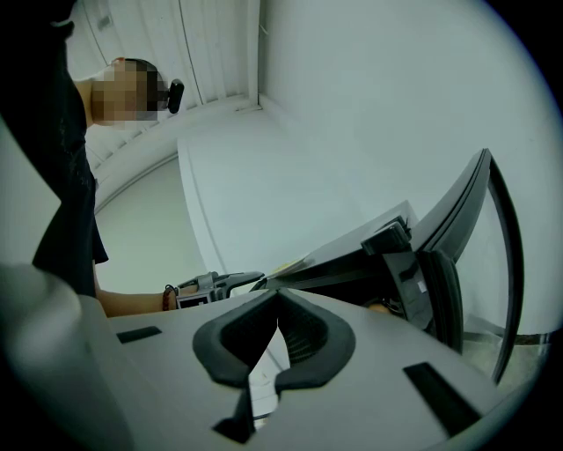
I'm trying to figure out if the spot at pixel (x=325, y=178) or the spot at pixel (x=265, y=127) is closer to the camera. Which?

spot at pixel (x=325, y=178)

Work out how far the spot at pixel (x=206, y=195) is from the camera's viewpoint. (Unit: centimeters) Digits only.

90.5

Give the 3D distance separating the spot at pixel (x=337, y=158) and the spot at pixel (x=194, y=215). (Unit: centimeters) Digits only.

108.6

